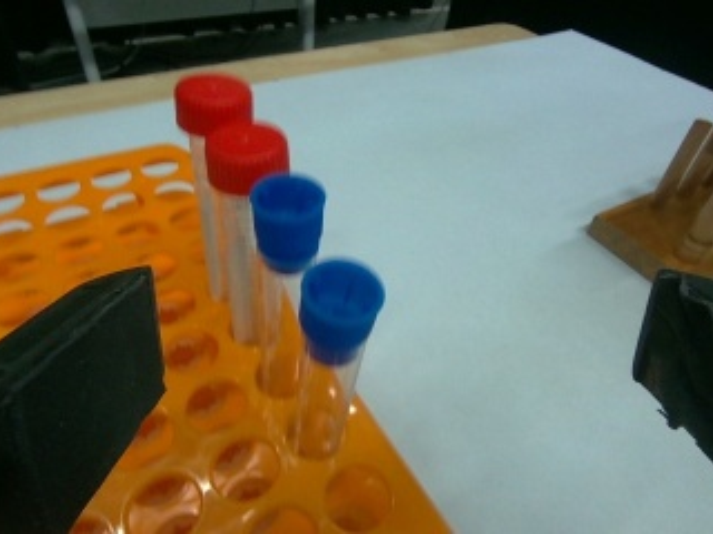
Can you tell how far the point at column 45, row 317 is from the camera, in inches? It's about 2.6 inches away.
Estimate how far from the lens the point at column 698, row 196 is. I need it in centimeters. About 31.2 centimeters.
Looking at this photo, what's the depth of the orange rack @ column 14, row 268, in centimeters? Somewhere near 18.4 centimeters.
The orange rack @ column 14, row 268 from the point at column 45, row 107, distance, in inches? I'd say 10.7 inches.
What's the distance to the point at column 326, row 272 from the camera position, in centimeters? Estimated at 9.7 centimeters.
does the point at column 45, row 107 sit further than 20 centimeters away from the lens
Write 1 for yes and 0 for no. 1
